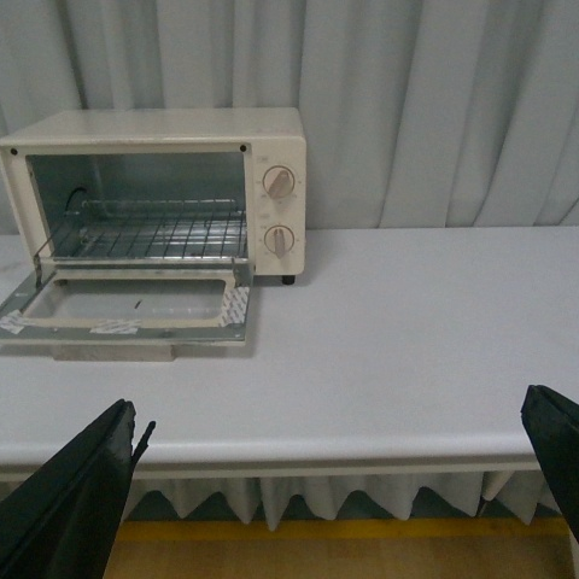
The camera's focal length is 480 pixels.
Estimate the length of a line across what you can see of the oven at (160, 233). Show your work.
Actual span ≈ 35.4 cm
Edge pixels: (21, 233), (304, 233)
Span in the image = 304 − 21 = 283 px
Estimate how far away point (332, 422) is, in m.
0.449
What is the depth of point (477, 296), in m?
0.646
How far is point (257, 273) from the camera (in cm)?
62.3
